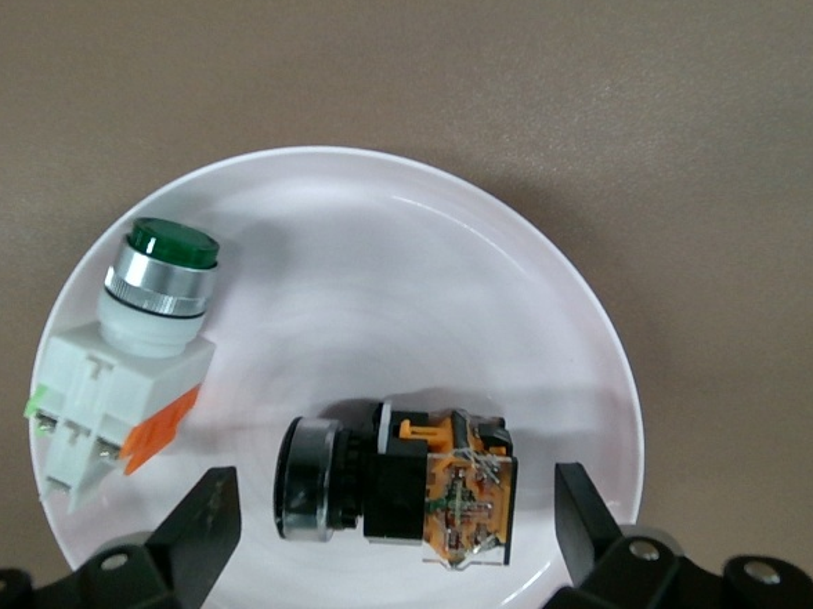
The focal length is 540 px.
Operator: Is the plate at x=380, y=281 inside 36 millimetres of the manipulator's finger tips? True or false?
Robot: False.
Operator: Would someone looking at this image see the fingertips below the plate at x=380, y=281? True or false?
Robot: True.
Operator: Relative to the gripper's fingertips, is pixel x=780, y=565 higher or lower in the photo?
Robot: Lower.
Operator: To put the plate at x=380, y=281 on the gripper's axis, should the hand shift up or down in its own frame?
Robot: Up.
